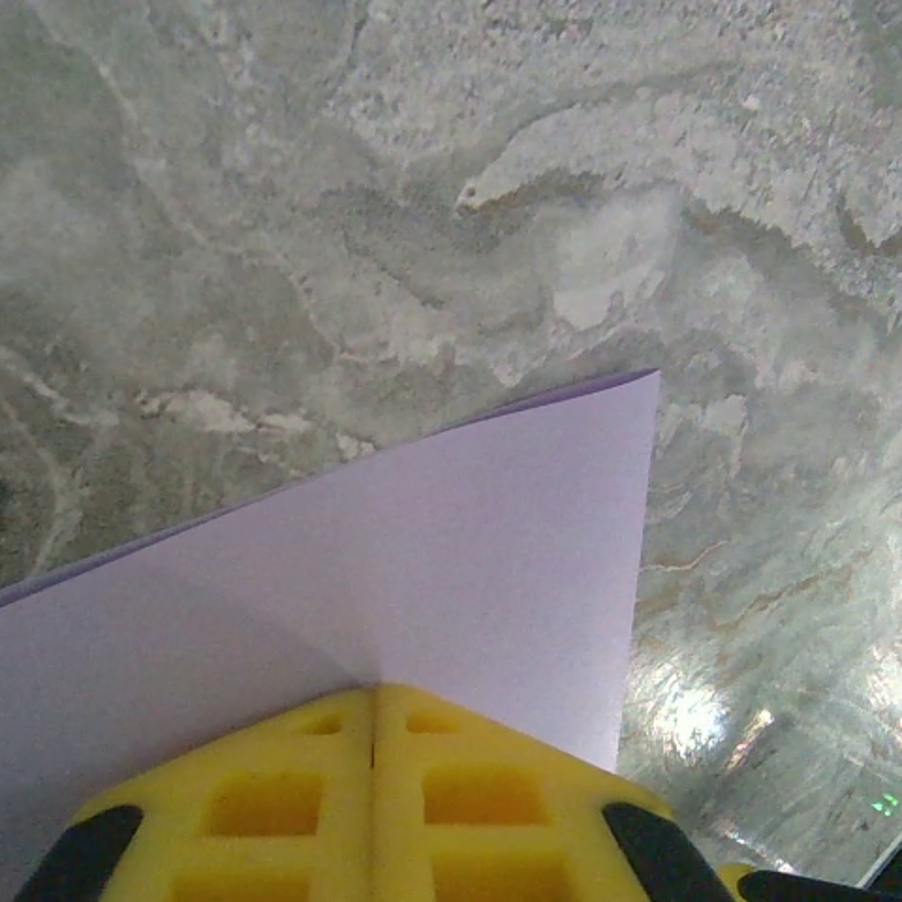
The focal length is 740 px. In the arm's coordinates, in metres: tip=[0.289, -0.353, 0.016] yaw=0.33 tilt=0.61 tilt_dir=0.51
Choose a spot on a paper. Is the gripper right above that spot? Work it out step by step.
Paper: pixel (463, 564)
Spot straight below the gripper: (363, 726)
Offset right in the picture ≈ 0.015 m
Offset up in the picture ≈ 0.018 m
Picture right, in the arm's axes = (cos(yaw), sin(yaw)) = (cos(0.33), sin(0.33)) = (0.946, 0.324)
Picture up, in the arm's axes = (-sin(yaw), cos(yaw)) = (-0.324, 0.946)
Move = offset right × picture right + offset up × picture up = 0.015 × (0.946, 0.324) + 0.018 × (-0.324, 0.946) = (0.008, 0.022) m
Goal = tip + move = (0.289, -0.353) + (0.008, 0.022) = (0.297, -0.331) m
Distance to move = √(0.008² + 0.022²) = 0.023 m
Lined up (within 0.02 m)? 0.023 ≥ 0.02, so no
